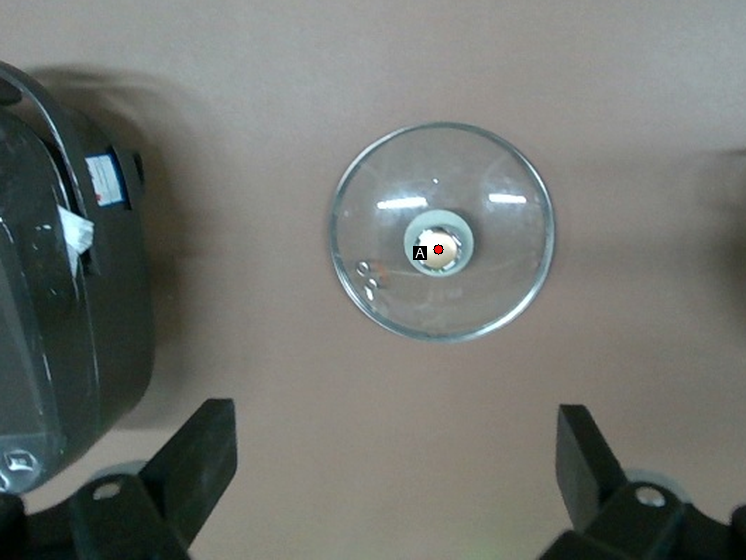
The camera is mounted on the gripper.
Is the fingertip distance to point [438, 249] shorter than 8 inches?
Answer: no
